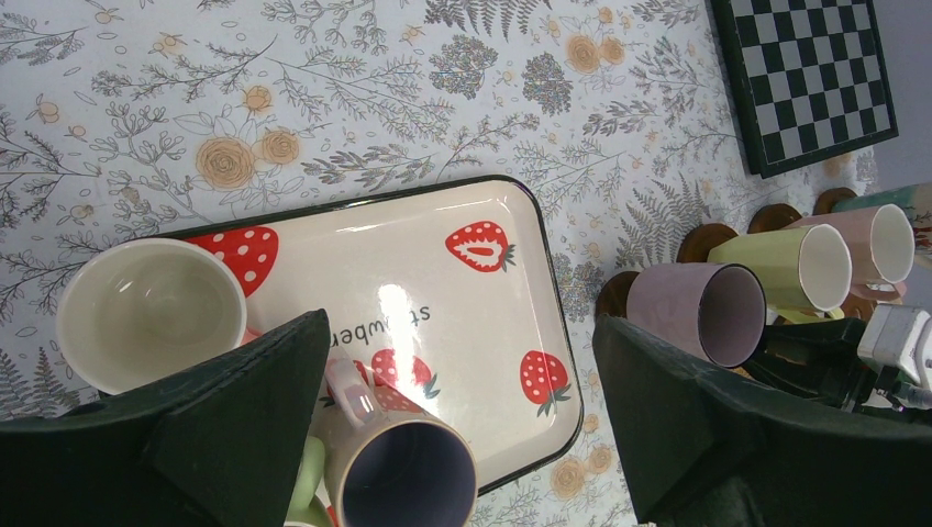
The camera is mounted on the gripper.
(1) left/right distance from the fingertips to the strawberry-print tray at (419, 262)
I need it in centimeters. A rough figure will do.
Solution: Left by 4 centimetres.
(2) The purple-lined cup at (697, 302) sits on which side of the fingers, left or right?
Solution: Right.
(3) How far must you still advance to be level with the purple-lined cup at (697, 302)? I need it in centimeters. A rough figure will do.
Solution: 14 centimetres.
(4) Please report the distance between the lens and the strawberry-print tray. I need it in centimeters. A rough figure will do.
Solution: 40 centimetres.
